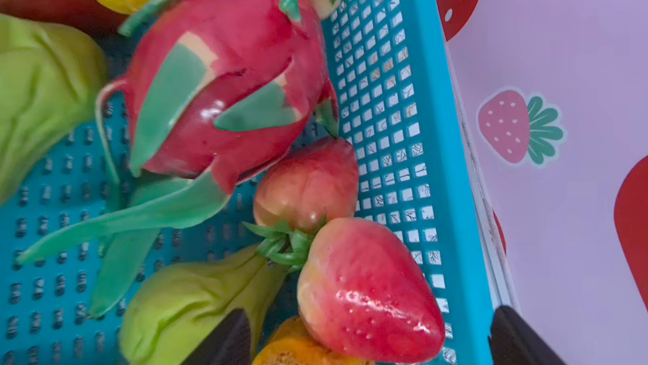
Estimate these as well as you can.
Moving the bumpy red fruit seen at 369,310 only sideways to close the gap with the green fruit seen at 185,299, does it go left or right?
left

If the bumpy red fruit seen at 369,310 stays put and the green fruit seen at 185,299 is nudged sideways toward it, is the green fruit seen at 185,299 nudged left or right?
right

